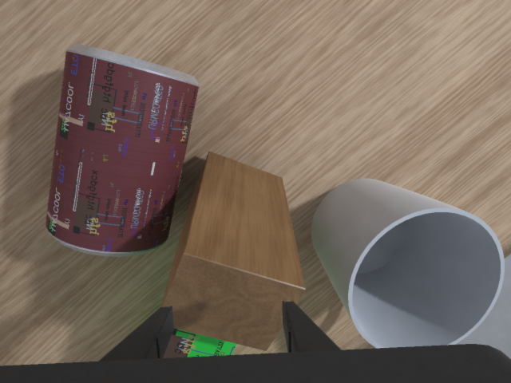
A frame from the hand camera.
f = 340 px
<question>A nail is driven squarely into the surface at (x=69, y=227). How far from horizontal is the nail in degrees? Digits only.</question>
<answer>67</answer>
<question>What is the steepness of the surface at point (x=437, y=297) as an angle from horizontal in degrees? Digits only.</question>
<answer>87</answer>
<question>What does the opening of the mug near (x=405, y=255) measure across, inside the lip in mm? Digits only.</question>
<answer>91</answer>
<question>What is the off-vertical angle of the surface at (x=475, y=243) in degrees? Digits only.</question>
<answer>2</answer>
